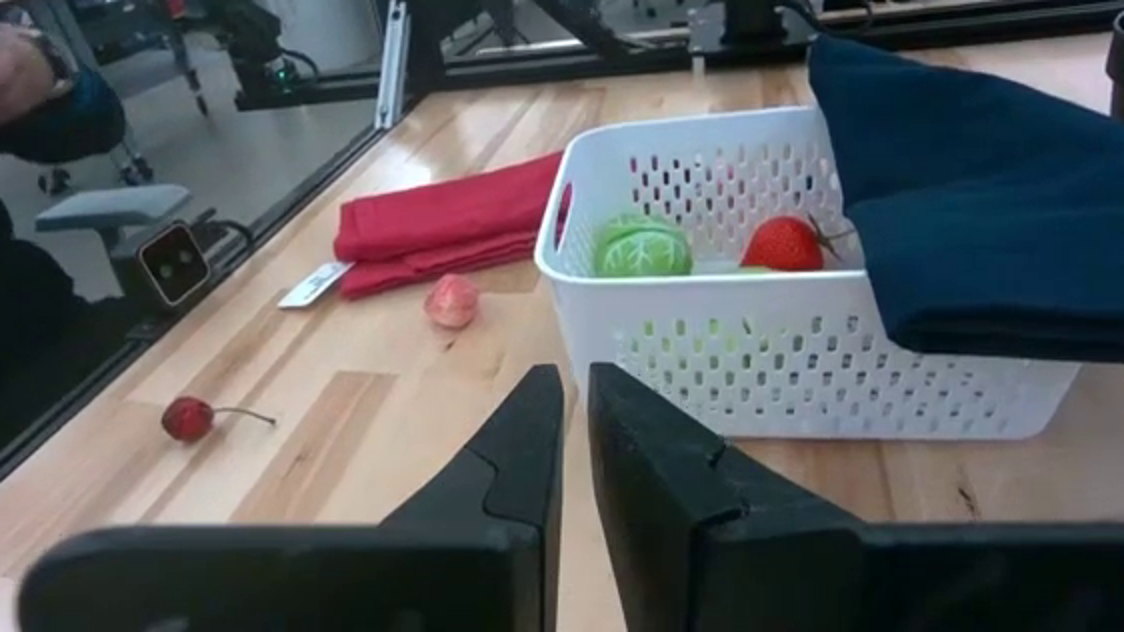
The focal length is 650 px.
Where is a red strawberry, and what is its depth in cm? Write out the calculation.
Pixel: (787, 241)
Edge pixels: (749, 244), (829, 244)
Size in the image = 829 - 749 = 80 px
Real size ≈ 4.0 cm
Depth = focal length * real size / size in the image = 650 * 4.0 / 80 = 32.5 cm
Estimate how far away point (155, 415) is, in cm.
34.5
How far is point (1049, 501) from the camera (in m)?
0.218
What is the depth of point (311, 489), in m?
0.282
